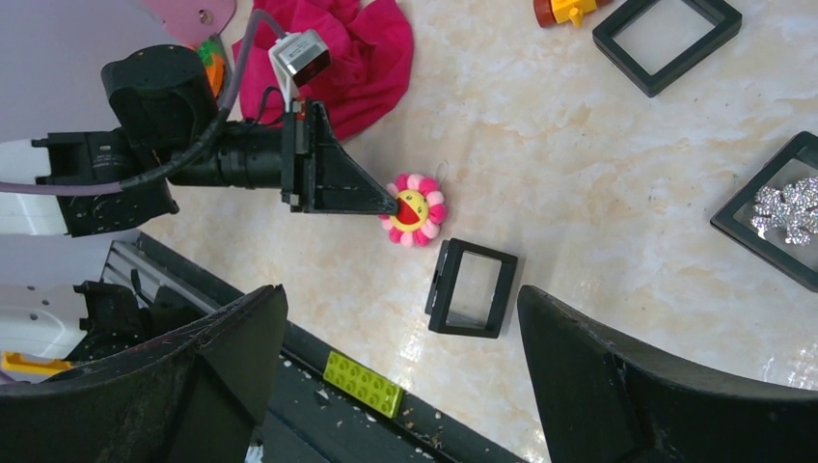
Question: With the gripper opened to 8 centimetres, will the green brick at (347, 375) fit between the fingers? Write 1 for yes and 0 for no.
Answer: 1

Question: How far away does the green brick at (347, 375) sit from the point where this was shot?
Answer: 43.2 centimetres.

